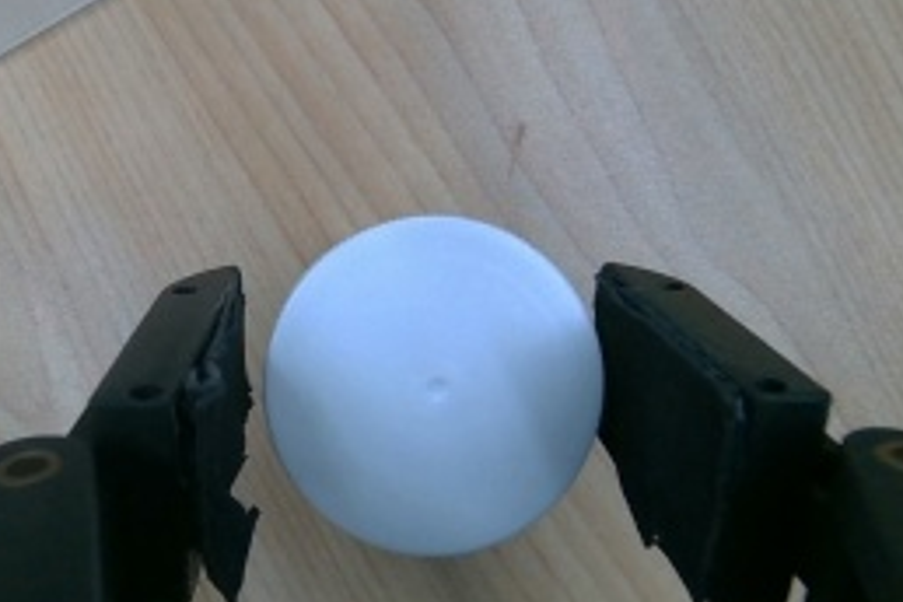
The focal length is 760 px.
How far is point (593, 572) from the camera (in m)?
0.145
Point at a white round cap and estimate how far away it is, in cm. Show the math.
Pixel: (435, 365)
Opposite edges: (432, 218), (432, 554)
Span in the image = 554 - 218 = 336 px
Actual span: about 3.7 cm
Distance = focal length * actual span / span in the image = 760 * 3.7 / 336 = 8.4 cm
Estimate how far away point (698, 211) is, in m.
0.145
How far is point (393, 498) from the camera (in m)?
0.083
